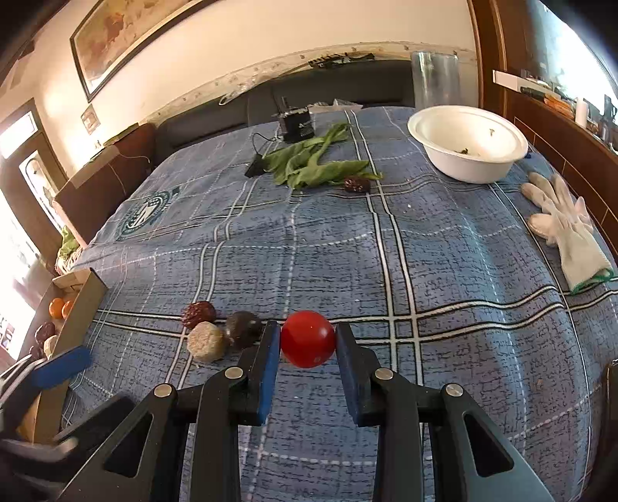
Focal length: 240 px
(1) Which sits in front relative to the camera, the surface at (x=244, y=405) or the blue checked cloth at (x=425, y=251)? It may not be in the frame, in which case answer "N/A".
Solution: the surface at (x=244, y=405)
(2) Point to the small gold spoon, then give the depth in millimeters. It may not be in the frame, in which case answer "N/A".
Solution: N/A
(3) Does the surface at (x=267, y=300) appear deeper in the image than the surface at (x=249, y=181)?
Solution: no
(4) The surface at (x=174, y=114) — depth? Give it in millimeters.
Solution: 1306 millimeters
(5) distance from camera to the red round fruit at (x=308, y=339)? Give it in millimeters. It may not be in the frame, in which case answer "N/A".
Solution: 113 millimeters
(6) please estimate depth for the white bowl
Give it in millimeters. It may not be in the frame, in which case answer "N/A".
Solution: 227 millimeters
